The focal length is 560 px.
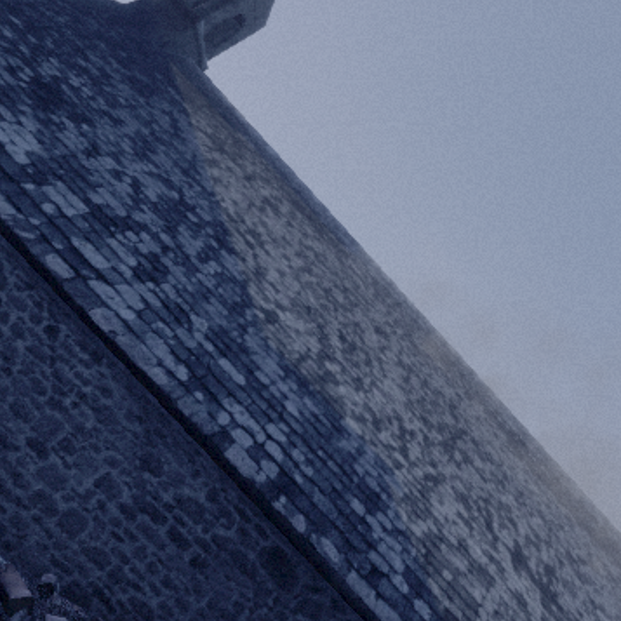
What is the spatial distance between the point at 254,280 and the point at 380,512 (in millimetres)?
5036

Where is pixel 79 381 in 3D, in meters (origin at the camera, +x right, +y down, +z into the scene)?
(-3.05, 1.01, 8.16)

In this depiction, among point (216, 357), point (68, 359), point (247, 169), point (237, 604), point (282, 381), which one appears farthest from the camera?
point (247, 169)

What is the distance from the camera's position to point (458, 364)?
15252 millimetres

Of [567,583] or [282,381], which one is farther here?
[567,583]

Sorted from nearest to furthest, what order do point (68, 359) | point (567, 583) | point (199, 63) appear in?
point (68, 359) → point (567, 583) → point (199, 63)

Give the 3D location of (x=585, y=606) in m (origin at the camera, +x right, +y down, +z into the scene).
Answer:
(6.06, 6.55, 11.09)

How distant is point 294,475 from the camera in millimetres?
8405

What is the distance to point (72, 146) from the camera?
34.6 ft

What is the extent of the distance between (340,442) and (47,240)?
534 centimetres

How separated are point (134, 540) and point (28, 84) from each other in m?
8.13

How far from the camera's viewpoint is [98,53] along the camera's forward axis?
44.3ft

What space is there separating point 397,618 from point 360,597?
699mm

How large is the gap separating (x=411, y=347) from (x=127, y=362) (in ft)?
25.7

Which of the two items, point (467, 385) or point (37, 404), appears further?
point (467, 385)

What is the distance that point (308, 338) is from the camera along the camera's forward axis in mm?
11120

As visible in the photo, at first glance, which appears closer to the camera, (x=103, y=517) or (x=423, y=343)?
(x=103, y=517)

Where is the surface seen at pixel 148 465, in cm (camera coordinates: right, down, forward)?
(-213, 214, 795)

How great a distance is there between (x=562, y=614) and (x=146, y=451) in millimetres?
8719

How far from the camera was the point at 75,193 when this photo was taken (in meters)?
9.76

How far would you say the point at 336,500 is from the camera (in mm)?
8575

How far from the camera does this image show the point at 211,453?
25.9ft

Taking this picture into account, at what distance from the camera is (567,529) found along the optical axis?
43.0 feet
